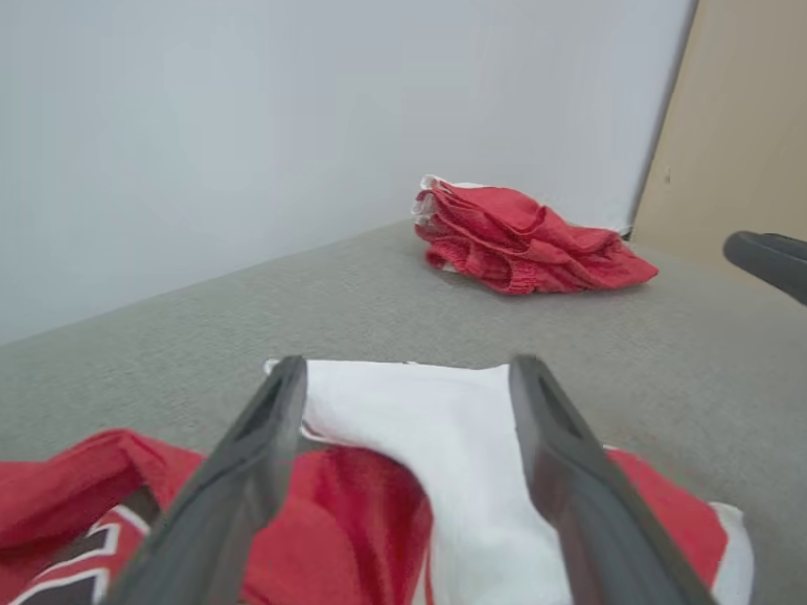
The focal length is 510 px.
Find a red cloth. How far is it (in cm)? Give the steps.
Pixel: (498, 234)
Edge pixels: (423, 209), (626, 286)
Span in the image = √((626 − 423)² + (286 − 209)²) = 217 px
Physical span ≈ 16.6 cm
Depth = focal length × physical span ÷ span in the image = 510 × 16.6 ÷ 217 = 39.0 cm
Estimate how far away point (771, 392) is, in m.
0.306
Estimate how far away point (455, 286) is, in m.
0.378
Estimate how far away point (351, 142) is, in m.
0.606
